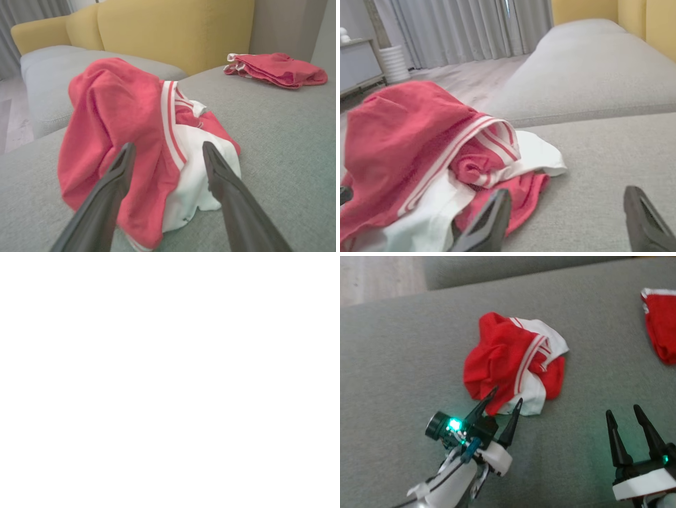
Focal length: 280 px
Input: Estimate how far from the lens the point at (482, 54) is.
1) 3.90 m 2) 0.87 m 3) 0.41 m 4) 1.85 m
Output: 1) 3.90 m
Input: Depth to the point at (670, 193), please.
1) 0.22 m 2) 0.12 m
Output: 1) 0.22 m
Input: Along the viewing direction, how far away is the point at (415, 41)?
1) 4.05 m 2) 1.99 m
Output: 1) 4.05 m
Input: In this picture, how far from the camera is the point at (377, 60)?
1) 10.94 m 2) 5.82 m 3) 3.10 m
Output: 3) 3.10 m
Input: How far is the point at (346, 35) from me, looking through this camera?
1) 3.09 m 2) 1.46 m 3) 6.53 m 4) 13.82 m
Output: 1) 3.09 m
